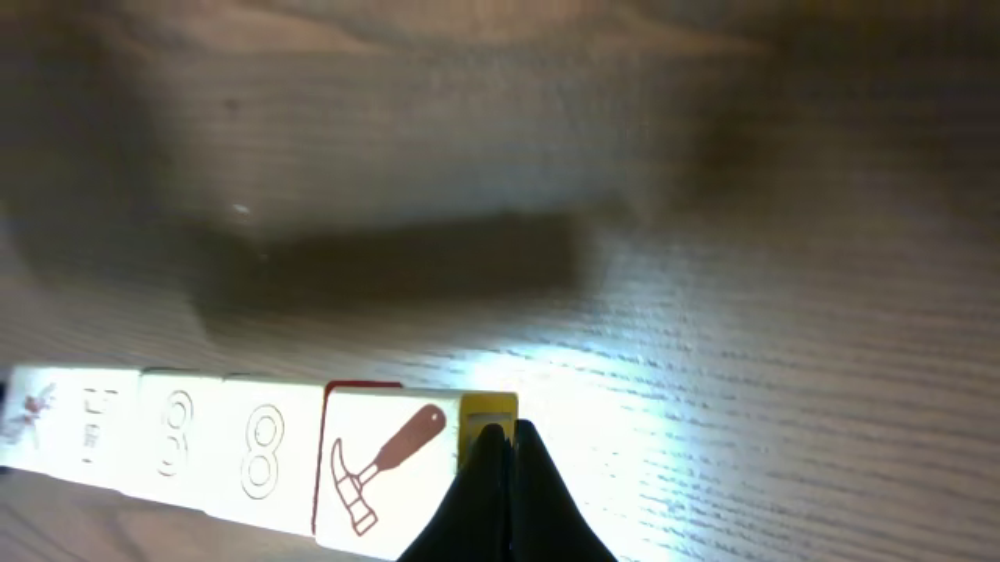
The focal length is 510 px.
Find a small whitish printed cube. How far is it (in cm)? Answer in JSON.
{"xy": [175, 414], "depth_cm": 12.2}
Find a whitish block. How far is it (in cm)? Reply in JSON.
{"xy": [269, 414], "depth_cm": 11.0}
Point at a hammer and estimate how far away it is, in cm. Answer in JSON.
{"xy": [425, 423], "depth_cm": 9.6}
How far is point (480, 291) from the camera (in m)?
0.155
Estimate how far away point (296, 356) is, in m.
0.185
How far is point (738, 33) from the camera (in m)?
0.118
